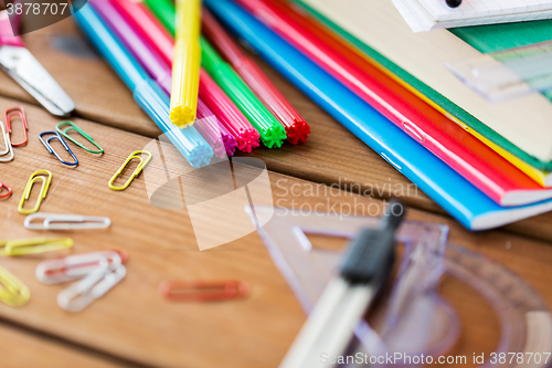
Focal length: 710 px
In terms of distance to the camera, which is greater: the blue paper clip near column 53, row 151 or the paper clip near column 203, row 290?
blue paper clip
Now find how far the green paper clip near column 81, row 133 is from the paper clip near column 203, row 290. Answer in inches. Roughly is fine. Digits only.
4
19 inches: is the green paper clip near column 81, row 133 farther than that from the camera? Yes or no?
no
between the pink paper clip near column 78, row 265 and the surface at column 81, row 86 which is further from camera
surface at column 81, row 86
